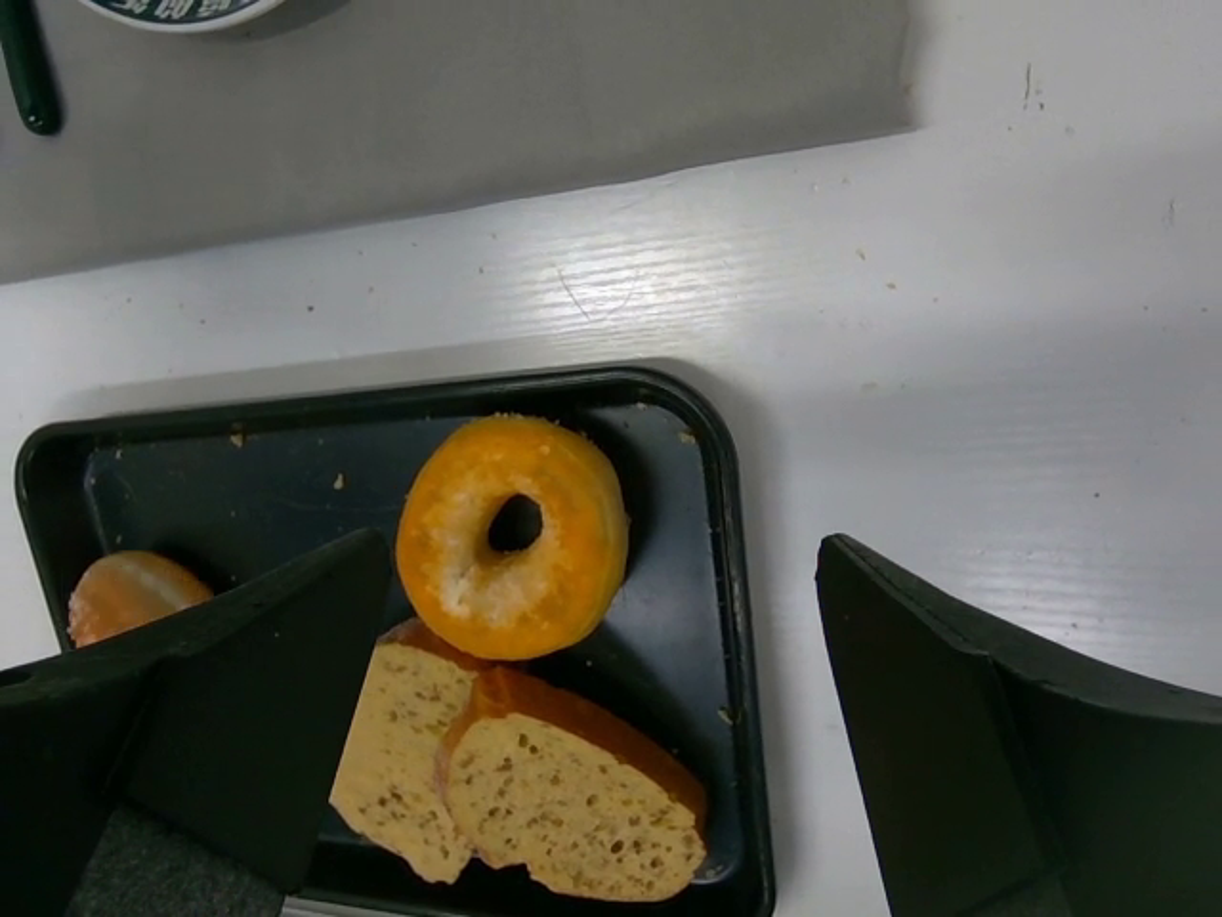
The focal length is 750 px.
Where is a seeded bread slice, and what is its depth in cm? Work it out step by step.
Pixel: (558, 791)
Edges: (443, 743), (706, 851)
Apparent size = √((706 − 443)² + (851 − 743)²) = 284 px
Actual size ≈ 11.0 cm
Depth = focal length × actual size ÷ apparent size = 750 × 11.0 ÷ 284 = 29.0 cm
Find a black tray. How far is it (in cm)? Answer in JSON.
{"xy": [231, 488], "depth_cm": 34.0}
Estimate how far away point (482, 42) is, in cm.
25.2
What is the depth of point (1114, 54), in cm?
21.3
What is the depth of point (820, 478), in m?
0.265
